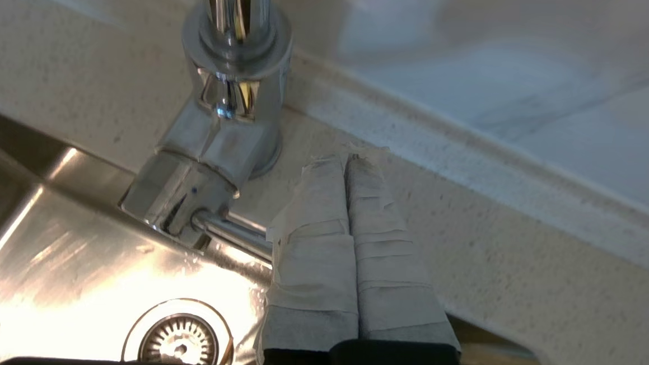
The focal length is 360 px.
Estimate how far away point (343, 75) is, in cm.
23.2
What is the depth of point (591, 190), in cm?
23.8
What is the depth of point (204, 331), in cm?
39.9
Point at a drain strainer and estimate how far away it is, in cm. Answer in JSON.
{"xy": [179, 340], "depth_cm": 39.2}
